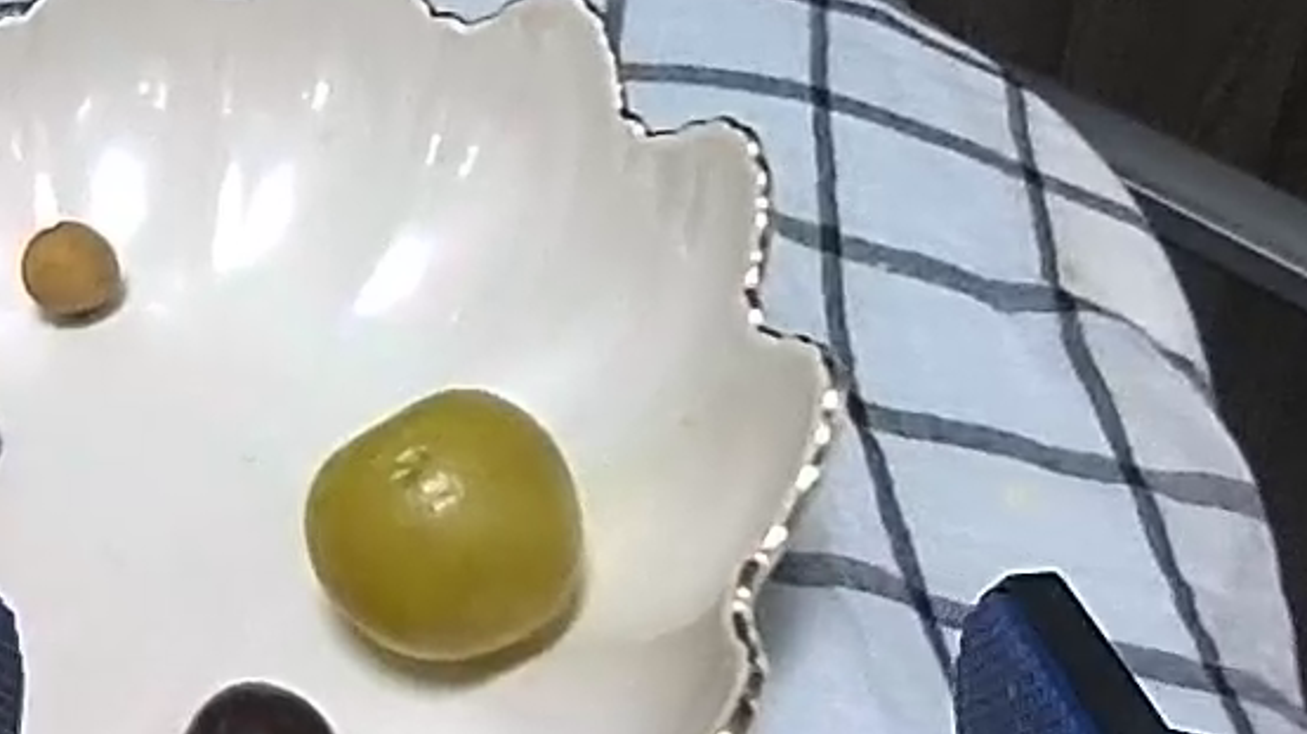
To keep the green fruit at <447, 525> from colliding with the small tan fruit at <74, 272>, which sideways direction in the image should it not be moved, left or right?
=> left
With x counting up from the image's left edge, would assigning the green fruit at <447, 525>'s x to the small tan fruit at <74, 272> by mistake give an x that is too large or too small?
=> too large
If the photo were flipped upside down, which of the green fruit at <447, 525> or the small tan fruit at <74, 272> would end up nearer the top edge?
=> the green fruit
Which side should I shove the checked cloth at <942, 166> from, right or left, so it slides out of the frame across the closer side edge?
=> left
